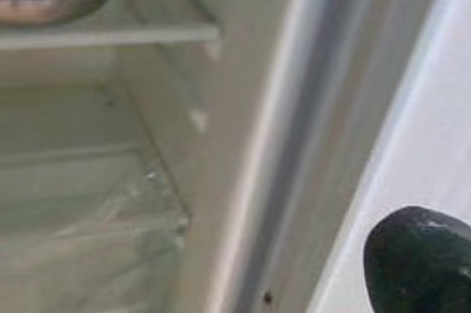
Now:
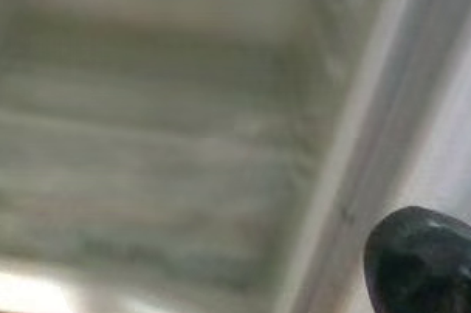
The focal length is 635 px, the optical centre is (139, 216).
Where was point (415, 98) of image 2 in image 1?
[329, 166]
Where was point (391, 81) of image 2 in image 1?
[285, 141]
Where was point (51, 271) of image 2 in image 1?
out of view
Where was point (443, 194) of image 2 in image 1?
hidden
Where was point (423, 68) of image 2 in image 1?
[333, 133]
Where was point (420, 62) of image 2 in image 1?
[327, 125]
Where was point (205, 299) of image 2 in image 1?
out of view
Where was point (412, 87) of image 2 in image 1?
[322, 153]
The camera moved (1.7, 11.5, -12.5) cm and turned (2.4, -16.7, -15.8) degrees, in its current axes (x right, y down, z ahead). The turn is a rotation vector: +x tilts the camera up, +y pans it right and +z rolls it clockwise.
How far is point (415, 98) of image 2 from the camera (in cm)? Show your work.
Same point in image 1: (329, 166)
Lens distortion: small
Corrected for the turn = (329, 166) rotated by (-2.4, 16.7, 15.8) degrees = (558, 277)
Disparity in y = 277 - 98 = 179 px
Pixels from centre = 277 - 216 = 61 px
Depth = (focal length · move down - pixels from centre · move ahead) / disparity = (635 · 11.5 - 61 · (-12.5)) / 179 = (7302.5 - (-762.5)) / 179 = 8065 / 179 = 45.1 cm
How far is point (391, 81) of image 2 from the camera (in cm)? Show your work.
Same point in image 1: (285, 141)
Lens distortion: small
Corrected for the turn = (285, 141) rotated by (-2.4, 16.7, 15.8) degrees = (511, 235)
Disparity in y = 235 - 81 = 154 px
Pixels from centre = 235 - 216 = 19 px
Depth = (focal length · move down - pixels from centre · move ahead) / disparity = (635 · 11.5 - 19 · (-12.5)) / 154 = (7302.5 - (-237.5)) / 154 = 7540 / 154 = 49.0 cm
